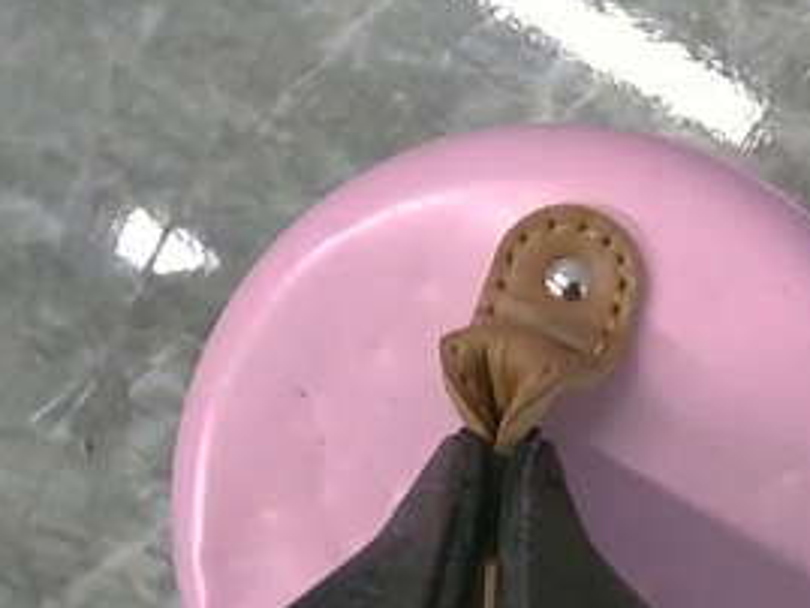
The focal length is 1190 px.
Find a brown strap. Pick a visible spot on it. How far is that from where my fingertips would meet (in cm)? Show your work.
Where the fingertips would meet: at (497, 465), depth ≈ 14.9 cm
Brown strap: at (549, 332), depth ≈ 14.7 cm
Ahead = object depth − fingertip depth = 14.7 − 14.9 = -0.2 cm
Right of the fingertips ≈ 0.7 cm
Down from the fingertips ≈ -1.7 cm
Straight-line distance = √(ahead² + right² + down²) = √((-0.2)² + 0.7² + (-1.7)²) = 1.8 cm
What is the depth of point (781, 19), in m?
0.31
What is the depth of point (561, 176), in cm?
15.1
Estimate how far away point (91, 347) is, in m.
0.38
